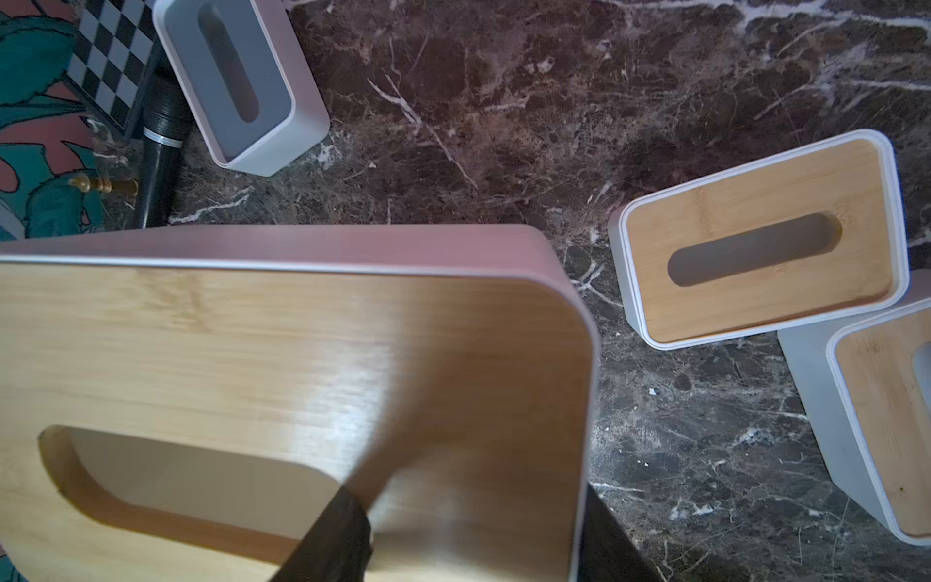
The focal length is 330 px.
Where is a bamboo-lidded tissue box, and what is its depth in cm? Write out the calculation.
Pixel: (771, 245)
Endpoints: (745, 164), (778, 328)
Span in the image = √((778 - 745)² + (328 - 164)²) = 167 px
Actual span ≈ 12.4 cm
Depth = focal length × actual span / span in the image = 330 × 12.4 / 167 = 24.5 cm
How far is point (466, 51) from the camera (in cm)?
34.1
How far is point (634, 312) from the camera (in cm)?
28.9
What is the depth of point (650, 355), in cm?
34.2
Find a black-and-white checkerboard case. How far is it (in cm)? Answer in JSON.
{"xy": [118, 49], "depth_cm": 40.1}
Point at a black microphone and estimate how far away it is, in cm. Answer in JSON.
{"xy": [166, 114], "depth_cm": 39.8}
